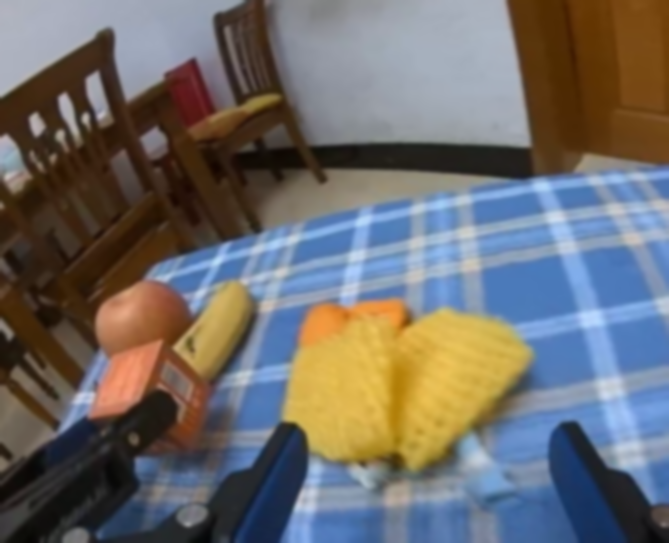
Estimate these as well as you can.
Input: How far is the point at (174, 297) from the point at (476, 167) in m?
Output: My estimate is 1.37 m.
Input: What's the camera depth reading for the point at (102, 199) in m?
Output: Depth: 0.93 m.
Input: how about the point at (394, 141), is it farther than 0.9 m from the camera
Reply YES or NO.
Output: YES.
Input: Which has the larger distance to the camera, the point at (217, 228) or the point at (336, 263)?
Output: I'd go with the point at (217, 228).
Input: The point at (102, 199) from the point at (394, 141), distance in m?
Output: Looks like 1.13 m.
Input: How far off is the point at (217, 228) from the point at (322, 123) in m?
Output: They're about 0.73 m apart.
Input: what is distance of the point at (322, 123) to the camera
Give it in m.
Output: Roughly 1.86 m.
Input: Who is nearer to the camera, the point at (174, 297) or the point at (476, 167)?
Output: The point at (174, 297) is closer.
